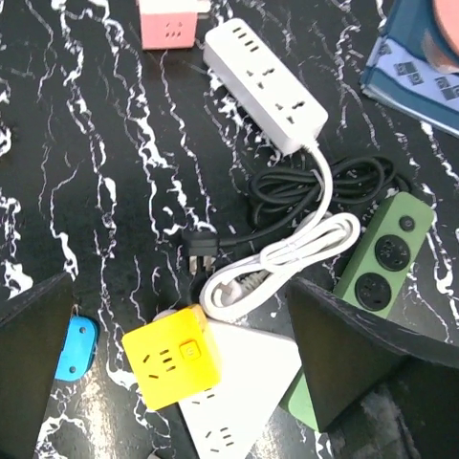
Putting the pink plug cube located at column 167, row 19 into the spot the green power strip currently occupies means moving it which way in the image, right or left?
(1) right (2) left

(1) right

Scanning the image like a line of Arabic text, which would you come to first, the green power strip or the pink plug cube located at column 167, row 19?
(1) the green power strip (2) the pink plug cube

(1) the green power strip

